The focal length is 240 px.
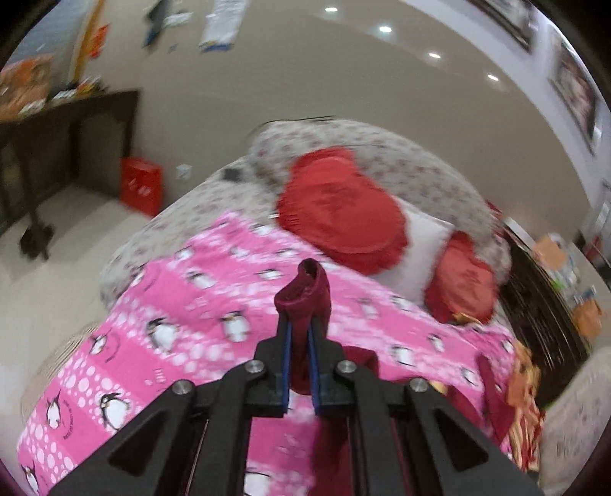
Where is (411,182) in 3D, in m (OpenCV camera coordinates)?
(0.432, -0.290, 0.757)

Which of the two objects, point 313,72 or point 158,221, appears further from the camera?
point 313,72

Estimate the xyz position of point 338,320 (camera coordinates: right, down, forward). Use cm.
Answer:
(6.8, 9.3, 35.0)

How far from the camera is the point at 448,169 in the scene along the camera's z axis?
2.474 ft

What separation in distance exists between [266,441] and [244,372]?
241 millimetres

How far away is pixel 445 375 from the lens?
0.33 metres

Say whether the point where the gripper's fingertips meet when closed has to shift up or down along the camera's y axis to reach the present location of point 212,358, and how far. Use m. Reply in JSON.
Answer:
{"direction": "down", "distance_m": 0.091}

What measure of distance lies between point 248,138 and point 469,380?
126.1cm

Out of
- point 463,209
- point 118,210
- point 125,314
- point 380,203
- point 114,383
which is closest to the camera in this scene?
point 114,383

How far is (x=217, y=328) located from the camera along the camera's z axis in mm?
296

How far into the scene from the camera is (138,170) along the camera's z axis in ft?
3.67

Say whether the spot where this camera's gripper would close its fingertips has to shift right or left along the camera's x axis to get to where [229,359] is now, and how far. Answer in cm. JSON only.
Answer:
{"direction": "left", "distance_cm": 8.5}

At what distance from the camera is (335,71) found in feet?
2.56

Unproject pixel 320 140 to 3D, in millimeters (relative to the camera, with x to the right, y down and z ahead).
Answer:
(92, -436, 767)

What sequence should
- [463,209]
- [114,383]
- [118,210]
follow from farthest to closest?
[118,210] → [463,209] → [114,383]

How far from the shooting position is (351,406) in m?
0.06

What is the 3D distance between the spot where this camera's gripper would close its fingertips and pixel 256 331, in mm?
191

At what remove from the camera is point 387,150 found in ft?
2.41

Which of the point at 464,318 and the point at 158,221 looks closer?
the point at 158,221

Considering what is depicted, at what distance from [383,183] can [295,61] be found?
0.71 m

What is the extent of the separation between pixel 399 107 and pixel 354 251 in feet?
2.44

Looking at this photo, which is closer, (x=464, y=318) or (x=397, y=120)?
(x=464, y=318)

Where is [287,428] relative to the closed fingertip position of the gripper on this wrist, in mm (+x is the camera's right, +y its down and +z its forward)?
(-9, 182, 115)

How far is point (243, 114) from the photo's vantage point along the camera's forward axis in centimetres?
97.3

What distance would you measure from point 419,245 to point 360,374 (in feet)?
2.44

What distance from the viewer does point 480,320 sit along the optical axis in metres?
0.69

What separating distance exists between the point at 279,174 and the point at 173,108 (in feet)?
2.86
